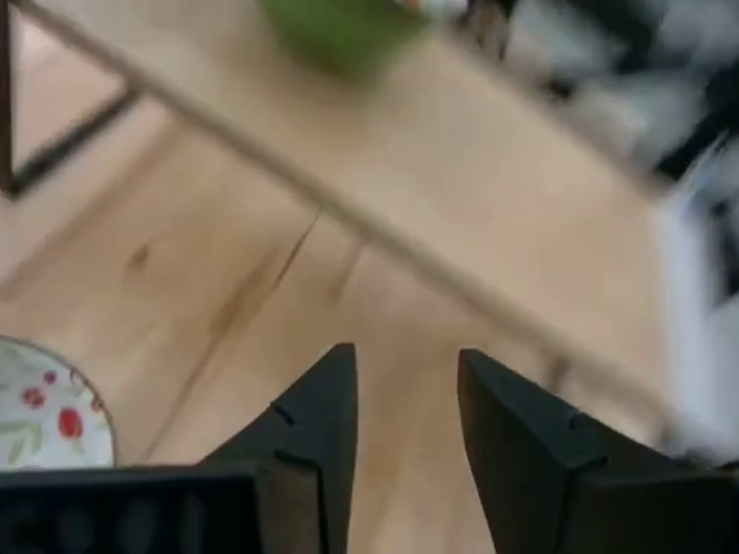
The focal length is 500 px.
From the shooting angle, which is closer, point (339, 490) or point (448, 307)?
point (339, 490)

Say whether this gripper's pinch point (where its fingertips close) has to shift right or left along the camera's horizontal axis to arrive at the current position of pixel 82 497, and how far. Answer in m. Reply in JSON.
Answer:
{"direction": "left", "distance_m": 0.031}

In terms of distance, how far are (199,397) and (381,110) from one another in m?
0.205

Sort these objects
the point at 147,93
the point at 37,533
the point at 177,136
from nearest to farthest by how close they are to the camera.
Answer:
the point at 37,533 → the point at 147,93 → the point at 177,136

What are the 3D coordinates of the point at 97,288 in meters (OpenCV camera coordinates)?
(-0.167, 0.007, 0.304)

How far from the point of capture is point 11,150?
261mm

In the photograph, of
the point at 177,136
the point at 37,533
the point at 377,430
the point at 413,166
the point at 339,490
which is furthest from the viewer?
the point at 177,136

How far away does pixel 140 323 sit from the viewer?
30.7cm

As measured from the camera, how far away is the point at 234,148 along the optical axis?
0.746ft

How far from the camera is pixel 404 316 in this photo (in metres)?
0.414

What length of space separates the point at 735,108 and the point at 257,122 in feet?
2.232

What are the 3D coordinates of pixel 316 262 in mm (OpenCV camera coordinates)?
(-43, -12, 403)

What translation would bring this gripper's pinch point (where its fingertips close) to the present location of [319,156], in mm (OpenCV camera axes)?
(-36, -81, 144)

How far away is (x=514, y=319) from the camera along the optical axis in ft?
0.863

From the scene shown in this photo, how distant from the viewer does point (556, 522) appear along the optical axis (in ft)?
0.206

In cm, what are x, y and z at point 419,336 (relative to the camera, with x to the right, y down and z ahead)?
(4.1, 4.8, 40.8)

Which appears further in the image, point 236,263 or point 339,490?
point 236,263

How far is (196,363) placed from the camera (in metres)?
0.311

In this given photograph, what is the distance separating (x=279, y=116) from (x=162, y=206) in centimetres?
15.3

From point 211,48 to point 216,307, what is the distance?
0.163 metres

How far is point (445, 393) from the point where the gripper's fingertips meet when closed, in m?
0.291

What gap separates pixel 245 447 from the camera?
0.063 meters

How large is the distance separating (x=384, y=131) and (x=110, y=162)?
20.7 cm

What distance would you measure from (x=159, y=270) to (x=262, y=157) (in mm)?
145

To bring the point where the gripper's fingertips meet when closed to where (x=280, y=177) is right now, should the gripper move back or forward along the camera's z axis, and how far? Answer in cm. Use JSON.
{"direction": "forward", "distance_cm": 12.3}

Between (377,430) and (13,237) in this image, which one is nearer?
(13,237)

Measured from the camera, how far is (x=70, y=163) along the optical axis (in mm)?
340
